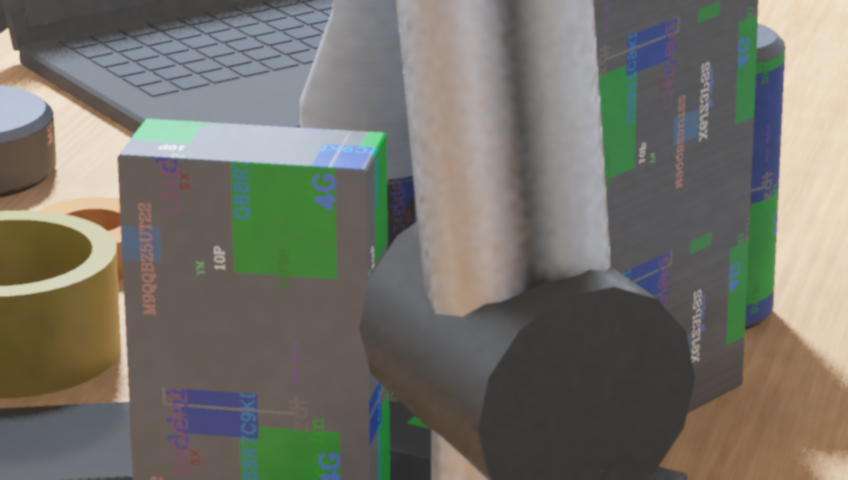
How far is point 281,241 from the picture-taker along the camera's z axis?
1013 millimetres

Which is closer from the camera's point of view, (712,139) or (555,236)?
(555,236)

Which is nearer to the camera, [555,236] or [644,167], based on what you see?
[555,236]

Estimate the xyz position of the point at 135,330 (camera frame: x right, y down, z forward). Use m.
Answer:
(-0.104, 0.033, 1.037)

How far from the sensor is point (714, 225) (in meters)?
1.19

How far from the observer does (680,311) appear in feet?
3.90

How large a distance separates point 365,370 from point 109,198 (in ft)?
1.29

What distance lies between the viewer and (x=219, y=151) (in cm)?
101.4

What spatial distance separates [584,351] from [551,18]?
0.317ft

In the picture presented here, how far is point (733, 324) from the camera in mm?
1220

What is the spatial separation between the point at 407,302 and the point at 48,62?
0.80 metres

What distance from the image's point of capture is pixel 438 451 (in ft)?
2.78

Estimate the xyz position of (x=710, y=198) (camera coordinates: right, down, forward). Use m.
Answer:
(0.118, -0.017, 1.182)

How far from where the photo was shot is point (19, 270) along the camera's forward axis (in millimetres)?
1300

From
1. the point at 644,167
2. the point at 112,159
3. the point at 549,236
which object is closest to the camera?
the point at 549,236

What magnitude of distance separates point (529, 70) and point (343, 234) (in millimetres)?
241

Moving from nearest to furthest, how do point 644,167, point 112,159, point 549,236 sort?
1. point 549,236
2. point 644,167
3. point 112,159

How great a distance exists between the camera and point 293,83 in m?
1.56

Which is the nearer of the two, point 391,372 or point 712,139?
point 391,372

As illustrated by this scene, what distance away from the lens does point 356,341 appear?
1023 millimetres

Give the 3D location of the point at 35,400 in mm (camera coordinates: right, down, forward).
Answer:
(-166, 69, 1227)

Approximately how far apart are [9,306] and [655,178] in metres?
0.28

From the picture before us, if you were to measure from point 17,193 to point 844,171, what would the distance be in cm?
42.2
